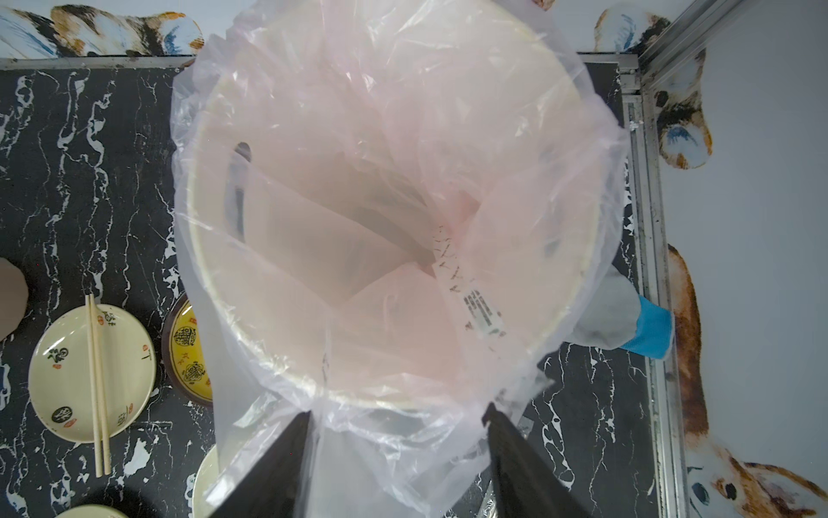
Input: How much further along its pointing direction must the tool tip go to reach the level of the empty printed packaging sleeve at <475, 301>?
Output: Roughly 6.3 centimetres.
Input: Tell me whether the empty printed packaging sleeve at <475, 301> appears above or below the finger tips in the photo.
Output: Above.
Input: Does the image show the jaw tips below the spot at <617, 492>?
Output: No.
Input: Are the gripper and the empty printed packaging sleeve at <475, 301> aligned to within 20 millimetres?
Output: no
